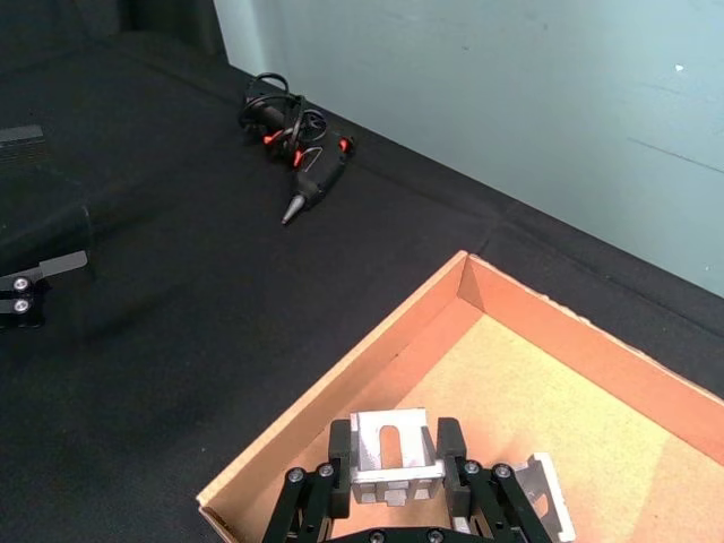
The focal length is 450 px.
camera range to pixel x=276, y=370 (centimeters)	27.0
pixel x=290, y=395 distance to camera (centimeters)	25.9
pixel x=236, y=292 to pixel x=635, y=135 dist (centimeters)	52.1
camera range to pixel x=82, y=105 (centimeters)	47.1
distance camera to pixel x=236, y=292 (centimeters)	30.8
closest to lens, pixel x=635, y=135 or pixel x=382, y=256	pixel x=382, y=256
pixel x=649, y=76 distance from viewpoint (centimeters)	50.1
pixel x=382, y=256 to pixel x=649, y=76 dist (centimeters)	41.1
